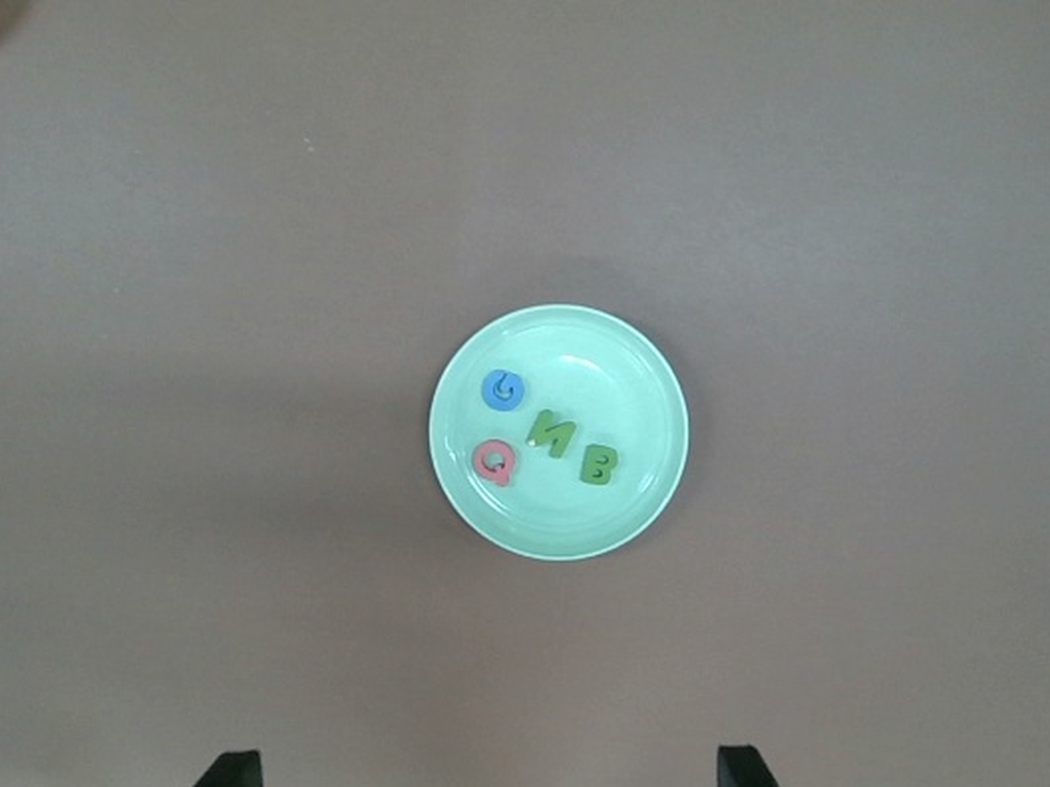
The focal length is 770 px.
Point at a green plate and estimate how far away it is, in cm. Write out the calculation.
Pixel: (557, 408)
Edge pixels: (430, 432), (687, 432)
Size in the image = 687 - 430 = 257 px
Real size ≈ 19.9 cm
Distance from the camera = focal length · real size / size in the image = 770 · 19.9 / 257 = 59.6 cm
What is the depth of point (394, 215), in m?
0.586
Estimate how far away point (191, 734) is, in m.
0.699
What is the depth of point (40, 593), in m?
0.679
